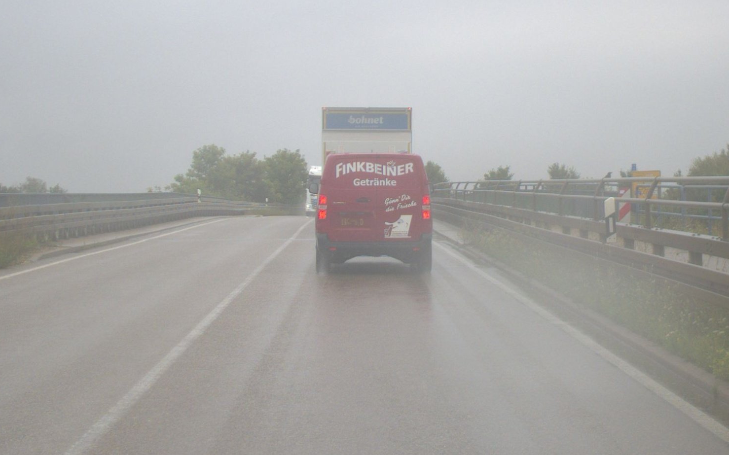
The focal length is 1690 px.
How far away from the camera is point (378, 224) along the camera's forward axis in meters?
25.8

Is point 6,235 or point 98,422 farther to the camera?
point 6,235

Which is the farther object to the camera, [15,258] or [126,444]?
[15,258]

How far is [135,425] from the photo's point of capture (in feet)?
33.4

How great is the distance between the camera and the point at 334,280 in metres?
25.1

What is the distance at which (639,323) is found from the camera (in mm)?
16105

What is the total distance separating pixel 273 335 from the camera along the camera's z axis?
636 inches

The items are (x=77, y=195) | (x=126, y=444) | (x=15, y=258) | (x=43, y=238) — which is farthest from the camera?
(x=77, y=195)

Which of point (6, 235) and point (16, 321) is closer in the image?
point (16, 321)

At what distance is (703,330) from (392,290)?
7945mm

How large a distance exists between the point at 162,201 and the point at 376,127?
10.3m

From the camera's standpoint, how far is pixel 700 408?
1106cm

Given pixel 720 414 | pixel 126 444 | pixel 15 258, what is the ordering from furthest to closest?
pixel 15 258, pixel 720 414, pixel 126 444

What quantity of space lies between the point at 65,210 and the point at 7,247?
7992mm

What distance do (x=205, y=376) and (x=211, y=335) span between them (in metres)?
3.03

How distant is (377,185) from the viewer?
2558cm

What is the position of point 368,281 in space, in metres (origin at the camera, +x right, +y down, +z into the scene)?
(0.06, 0.82, 25.58)

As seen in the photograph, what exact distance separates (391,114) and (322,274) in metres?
21.4

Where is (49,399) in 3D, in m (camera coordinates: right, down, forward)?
(-2.13, 1.15, 11.48)

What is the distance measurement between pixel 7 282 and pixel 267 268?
5.02 meters

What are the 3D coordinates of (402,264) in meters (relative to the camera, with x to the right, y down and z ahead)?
(0.59, 0.57, 25.84)

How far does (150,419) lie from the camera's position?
412 inches

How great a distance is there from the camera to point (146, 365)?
13485 mm
